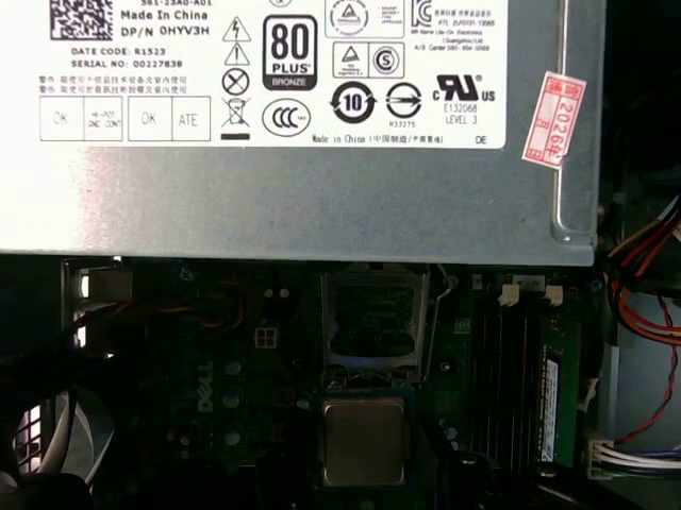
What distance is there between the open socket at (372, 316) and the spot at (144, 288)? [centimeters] 10.9 centimeters
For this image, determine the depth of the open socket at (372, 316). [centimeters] 20.9 centimeters
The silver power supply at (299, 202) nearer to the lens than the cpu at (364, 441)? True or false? True
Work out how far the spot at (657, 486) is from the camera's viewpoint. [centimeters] 18.7 centimeters
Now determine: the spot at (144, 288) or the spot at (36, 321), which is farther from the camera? The spot at (144, 288)
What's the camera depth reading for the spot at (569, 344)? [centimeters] 18.0 centimeters
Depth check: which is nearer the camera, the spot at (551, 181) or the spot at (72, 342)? The spot at (551, 181)
